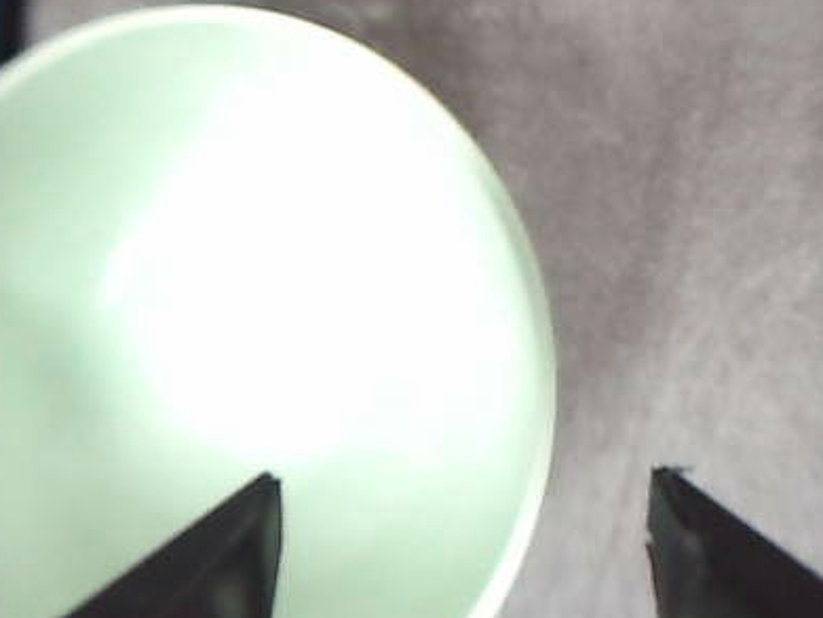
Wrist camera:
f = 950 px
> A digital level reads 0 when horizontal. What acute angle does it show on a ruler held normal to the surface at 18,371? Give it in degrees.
14
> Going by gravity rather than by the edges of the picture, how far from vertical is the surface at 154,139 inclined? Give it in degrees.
24
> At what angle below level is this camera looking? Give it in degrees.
76
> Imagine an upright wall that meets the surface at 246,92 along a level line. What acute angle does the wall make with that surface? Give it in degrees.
24
